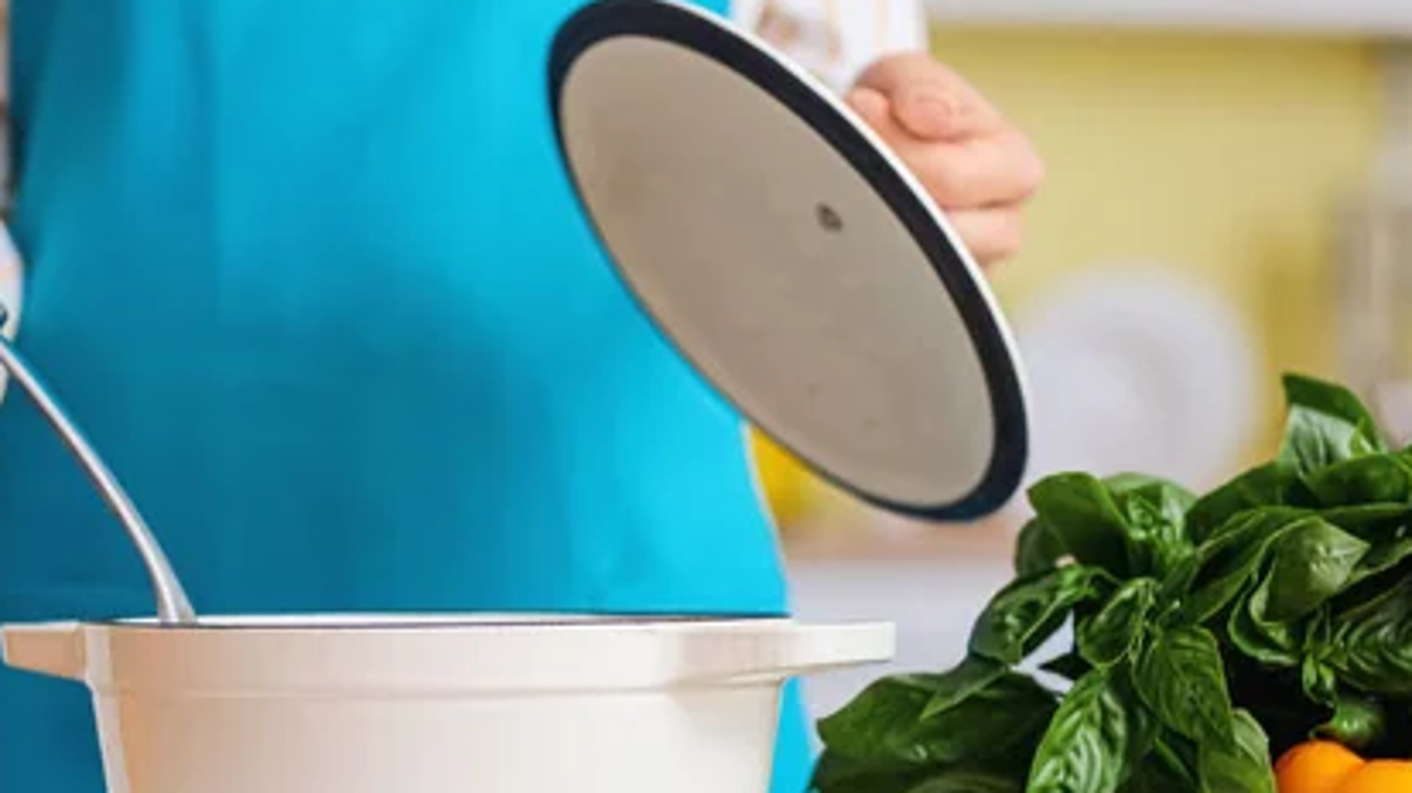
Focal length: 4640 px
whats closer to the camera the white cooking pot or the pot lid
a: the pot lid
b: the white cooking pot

b: the white cooking pot

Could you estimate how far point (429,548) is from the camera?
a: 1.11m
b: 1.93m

b: 1.93m

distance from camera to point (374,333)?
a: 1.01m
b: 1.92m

b: 1.92m

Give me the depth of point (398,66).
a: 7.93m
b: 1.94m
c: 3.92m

b: 1.94m

